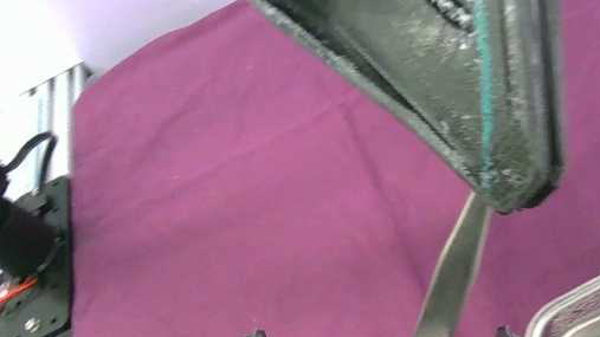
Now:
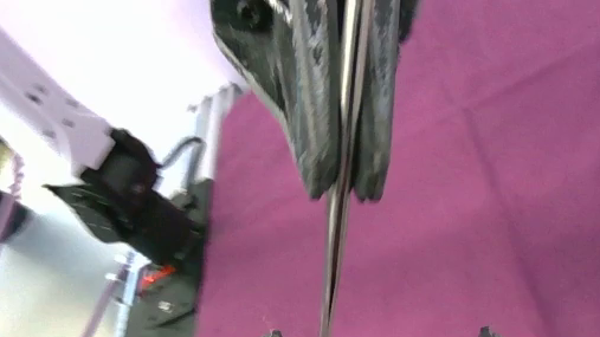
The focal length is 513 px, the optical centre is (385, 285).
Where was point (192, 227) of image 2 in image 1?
[53, 234]
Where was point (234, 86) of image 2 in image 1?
[82, 67]
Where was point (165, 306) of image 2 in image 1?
[29, 324]
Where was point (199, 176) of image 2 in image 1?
[53, 174]
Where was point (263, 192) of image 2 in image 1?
[133, 191]
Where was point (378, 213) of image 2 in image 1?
[264, 214]
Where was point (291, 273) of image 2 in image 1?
[176, 280]
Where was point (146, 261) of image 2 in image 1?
out of view
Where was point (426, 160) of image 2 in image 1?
[309, 157]
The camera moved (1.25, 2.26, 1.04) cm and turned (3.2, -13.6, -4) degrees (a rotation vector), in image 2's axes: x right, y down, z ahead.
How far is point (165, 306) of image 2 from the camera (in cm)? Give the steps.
In image 1: (29, 324)
Lens distortion: small
With the camera's turn undone = (29, 324) rotated by (-3.2, 13.6, 4) degrees = (183, 328)
Disparity in y = 328 - 306 = 22 px
Pixels from centre = 328 - 285 = 43 px
Depth = (focal length * move down - pixels from centre * move ahead) / disparity = (513 * 2.26 - 43 * 1.04) / 22 = (1159.38 - 44.72) / 22 = 1114.66 / 22 = 50.7 cm
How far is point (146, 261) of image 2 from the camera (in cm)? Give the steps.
In image 1: out of view, so can't triangulate
Depth by eye ~ 57.9 cm
